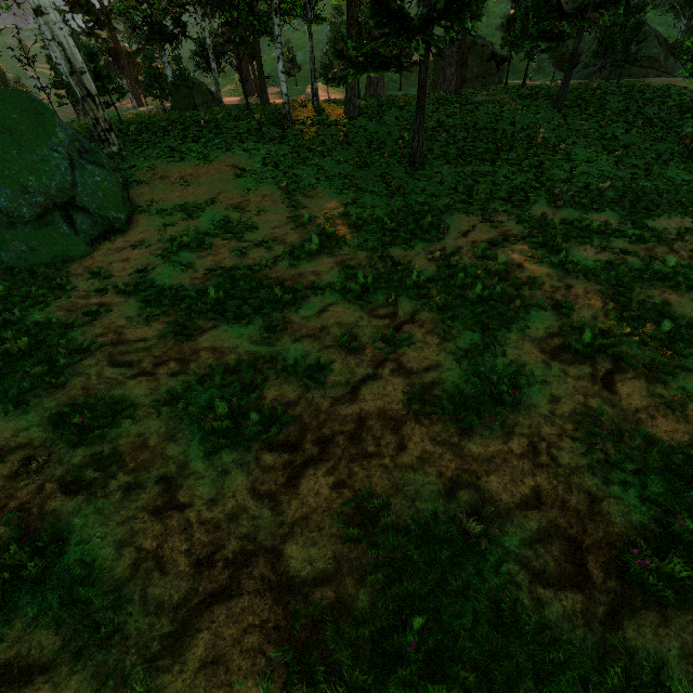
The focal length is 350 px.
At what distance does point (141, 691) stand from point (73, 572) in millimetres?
1740

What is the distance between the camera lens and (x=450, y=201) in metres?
14.2

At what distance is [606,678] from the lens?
347 cm

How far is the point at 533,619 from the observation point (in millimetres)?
3922

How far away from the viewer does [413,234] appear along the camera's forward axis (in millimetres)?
12469

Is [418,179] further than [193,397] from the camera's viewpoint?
Yes

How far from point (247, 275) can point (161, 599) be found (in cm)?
859

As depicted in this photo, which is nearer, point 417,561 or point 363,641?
point 363,641

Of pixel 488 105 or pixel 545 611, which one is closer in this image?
pixel 545 611

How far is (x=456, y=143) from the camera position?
18.2m

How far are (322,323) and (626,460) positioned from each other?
21.0ft

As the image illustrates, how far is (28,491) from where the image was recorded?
203 inches

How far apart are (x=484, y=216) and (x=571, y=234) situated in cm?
308

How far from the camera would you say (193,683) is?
3666mm

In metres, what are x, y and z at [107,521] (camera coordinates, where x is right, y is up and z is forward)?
(-3.37, -2.47, 4.89)

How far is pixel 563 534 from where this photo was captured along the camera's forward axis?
4.61m

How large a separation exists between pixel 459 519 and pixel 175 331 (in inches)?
293

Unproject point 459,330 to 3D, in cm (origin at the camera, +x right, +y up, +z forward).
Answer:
(264, 37, 808)

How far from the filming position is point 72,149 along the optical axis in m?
13.3

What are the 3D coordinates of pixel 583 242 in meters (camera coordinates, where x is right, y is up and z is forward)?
(7.62, 3.36, 11.16)

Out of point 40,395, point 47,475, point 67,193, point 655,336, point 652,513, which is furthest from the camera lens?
point 67,193

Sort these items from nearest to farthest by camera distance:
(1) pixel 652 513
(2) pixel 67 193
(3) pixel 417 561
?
(3) pixel 417 561
(1) pixel 652 513
(2) pixel 67 193

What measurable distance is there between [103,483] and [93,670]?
7.71 ft
